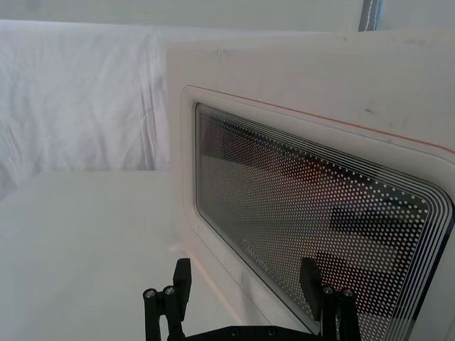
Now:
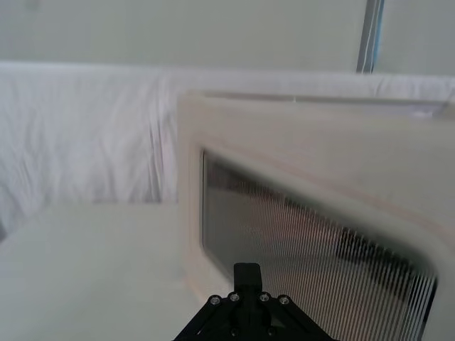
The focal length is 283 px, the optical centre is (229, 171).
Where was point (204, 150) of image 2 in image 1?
[197, 104]
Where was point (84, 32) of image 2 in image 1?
out of view
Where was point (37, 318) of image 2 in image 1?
[25, 280]
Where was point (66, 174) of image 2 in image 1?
[55, 141]
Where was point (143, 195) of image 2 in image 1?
[137, 163]
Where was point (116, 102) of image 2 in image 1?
[105, 64]
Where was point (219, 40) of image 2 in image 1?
out of view
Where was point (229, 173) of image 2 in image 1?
[220, 123]
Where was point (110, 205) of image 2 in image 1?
[102, 173]
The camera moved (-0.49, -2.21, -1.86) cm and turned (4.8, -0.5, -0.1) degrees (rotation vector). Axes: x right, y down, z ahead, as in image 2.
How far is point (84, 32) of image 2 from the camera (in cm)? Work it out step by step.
Match in image 1: out of view, so can't triangulate
Estimated depth ≈ 79.9 cm
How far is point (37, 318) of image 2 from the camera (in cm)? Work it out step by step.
Match in image 1: (25, 280)
Lens distortion: small
With the camera's turn undone = (25, 280) rotated by (-4.8, 0.5, 0.1) degrees = (21, 307)
Shift in x = 21 − 37 = -16 px
Pixels from centre = 21 − 229 = -208 px
Depth = (focal length × move right − pixels from centre × move ahead) / shift = (283 × (-0.49) − (-208) × (-1.86)) / (-16) = (-138.67 − 386.88) / (-16) = -525.55 / (-16) = 32.8 cm
